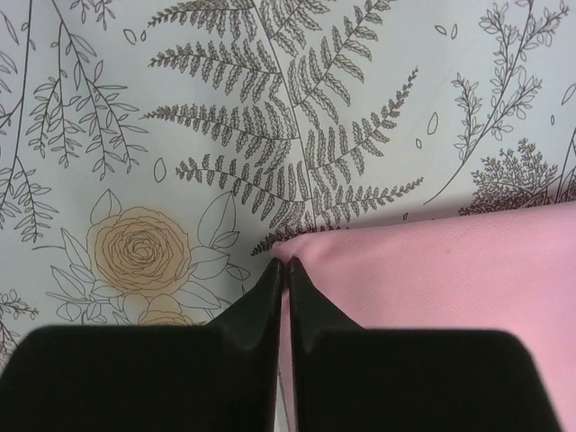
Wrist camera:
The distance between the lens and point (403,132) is 141 millimetres.
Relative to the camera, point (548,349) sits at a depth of 171 millimetres.
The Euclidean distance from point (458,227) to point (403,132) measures 46 millimetres.
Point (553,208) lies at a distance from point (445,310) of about 65 millimetres.
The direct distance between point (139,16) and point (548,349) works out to 227 millimetres.
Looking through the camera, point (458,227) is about 149 millimetres away.
